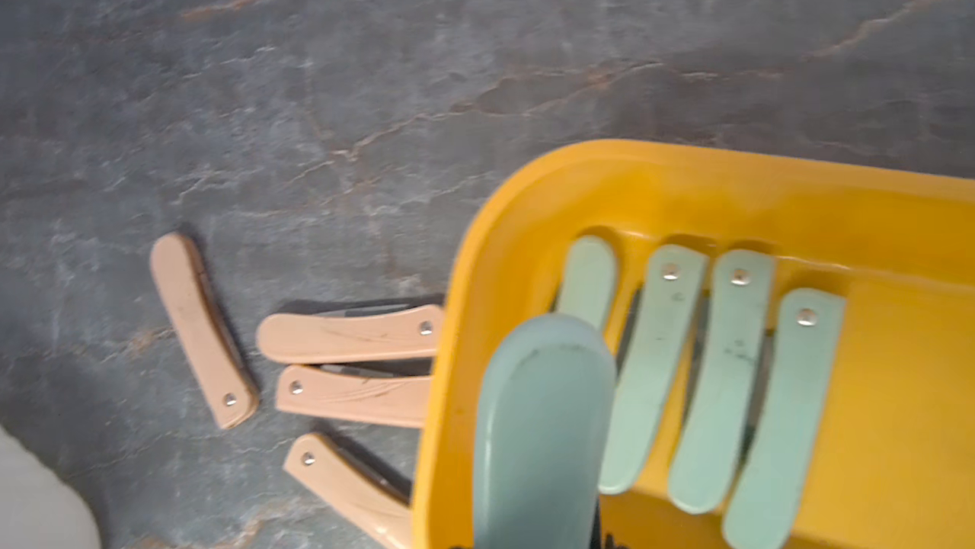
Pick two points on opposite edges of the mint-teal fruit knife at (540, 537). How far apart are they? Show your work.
Actual size ≈ 2.1 cm
Edges: (473, 531), (590, 542)
Size in pixels = sqrt((590 - 473)^2 + (542 - 531)^2) = 118 px
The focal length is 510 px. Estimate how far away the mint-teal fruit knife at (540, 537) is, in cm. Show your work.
Distance = focal length * actual size / size in pixels = 510 * 2.1 / 118 = 9.1 cm
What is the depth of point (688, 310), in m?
0.20
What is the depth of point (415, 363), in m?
0.23
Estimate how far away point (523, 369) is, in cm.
8.6
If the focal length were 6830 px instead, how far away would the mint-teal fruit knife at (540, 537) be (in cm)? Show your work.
Distance = focal length * actual size / size in pixels = 6830 * 2.1 / 118 = 121.6 cm
